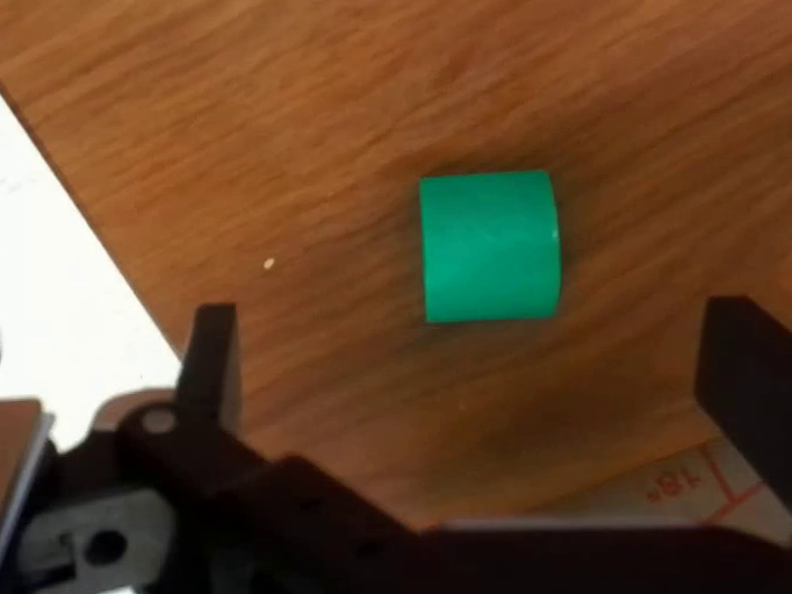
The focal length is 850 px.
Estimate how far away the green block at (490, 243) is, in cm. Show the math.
Physical size ≈ 3.2 cm
Opposite edges: (487, 173), (494, 319)
Size in the image = √((494 − 487)² + (319 − 173)²) = 146 px
Depth = focal length × physical size ÷ size in the image = 850 × 3.2 ÷ 146 = 18.6 cm
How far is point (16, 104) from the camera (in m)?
0.201
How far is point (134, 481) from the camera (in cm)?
11.0
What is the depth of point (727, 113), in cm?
19.0
